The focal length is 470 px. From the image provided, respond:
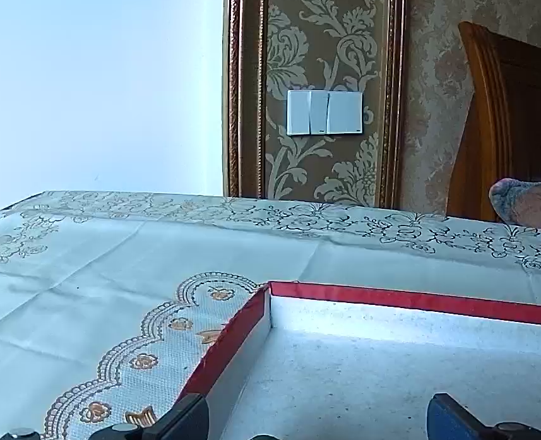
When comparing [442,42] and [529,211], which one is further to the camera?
[442,42]

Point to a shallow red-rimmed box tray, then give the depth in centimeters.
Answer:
[482, 306], 28.0 centimeters

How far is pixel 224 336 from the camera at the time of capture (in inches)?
9.84

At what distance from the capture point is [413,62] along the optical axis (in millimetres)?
1075

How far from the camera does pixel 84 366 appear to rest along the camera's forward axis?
276mm

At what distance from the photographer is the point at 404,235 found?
0.51 metres

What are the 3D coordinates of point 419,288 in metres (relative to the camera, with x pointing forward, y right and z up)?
(0.379, 0.124, -0.056)

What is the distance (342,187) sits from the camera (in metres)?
1.01

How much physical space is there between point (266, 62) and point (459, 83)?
0.59 metres

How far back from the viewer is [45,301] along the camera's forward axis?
359 mm

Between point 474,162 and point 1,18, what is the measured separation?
111.2cm

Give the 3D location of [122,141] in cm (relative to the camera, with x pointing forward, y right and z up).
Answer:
(84.1, -27.4, 15.1)

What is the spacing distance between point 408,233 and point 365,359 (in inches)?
10.39

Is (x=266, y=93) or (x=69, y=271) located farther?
(x=266, y=93)

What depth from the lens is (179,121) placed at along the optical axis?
86.0 cm

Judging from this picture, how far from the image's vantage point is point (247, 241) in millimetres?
479

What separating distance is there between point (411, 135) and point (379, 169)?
15.9 centimetres

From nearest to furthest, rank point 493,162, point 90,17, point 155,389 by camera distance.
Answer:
point 155,389 → point 90,17 → point 493,162
